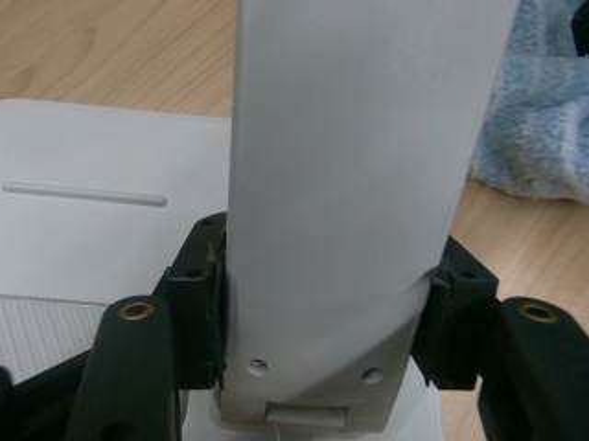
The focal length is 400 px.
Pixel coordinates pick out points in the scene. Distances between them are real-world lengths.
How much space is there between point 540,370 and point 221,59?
0.555 ft

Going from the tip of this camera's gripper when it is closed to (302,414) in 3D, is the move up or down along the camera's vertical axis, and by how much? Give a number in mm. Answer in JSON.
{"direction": "down", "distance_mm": 39}

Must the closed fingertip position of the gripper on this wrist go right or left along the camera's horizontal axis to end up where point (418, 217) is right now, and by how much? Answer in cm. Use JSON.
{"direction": "right", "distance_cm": 1.9}

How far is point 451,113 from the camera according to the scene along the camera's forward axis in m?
0.064

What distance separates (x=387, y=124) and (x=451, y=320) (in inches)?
1.48

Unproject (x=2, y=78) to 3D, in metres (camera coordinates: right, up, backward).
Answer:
(-0.126, 0.061, -0.164)

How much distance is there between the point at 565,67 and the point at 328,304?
15.3cm

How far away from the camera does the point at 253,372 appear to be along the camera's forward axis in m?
0.089

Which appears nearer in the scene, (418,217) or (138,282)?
(418,217)

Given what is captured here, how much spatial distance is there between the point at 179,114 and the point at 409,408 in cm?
14.0

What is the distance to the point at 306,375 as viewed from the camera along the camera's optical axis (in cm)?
8.9

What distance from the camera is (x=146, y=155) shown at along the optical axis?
0.158 metres

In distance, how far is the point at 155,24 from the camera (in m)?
0.184

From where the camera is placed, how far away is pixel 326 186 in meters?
0.069

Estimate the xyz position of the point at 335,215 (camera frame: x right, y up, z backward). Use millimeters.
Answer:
(7, 1, -71)

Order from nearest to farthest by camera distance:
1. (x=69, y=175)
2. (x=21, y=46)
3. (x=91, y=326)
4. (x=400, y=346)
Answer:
(x=400, y=346) < (x=91, y=326) < (x=69, y=175) < (x=21, y=46)

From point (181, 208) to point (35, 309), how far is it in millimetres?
60

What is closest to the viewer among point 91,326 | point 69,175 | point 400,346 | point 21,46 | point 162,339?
point 162,339

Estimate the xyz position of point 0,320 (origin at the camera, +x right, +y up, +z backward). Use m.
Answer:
(-0.099, -0.034, -0.128)

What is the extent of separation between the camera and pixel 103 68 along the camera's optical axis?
171 millimetres

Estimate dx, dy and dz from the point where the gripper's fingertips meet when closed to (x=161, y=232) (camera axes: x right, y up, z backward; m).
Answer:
(-0.053, 0.003, -0.033)

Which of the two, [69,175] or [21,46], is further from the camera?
[21,46]

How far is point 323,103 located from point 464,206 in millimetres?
122

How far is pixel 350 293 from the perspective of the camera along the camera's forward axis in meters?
0.079

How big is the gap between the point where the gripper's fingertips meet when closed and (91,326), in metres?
0.078

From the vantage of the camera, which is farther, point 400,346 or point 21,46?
point 21,46

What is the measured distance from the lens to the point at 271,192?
0.070m
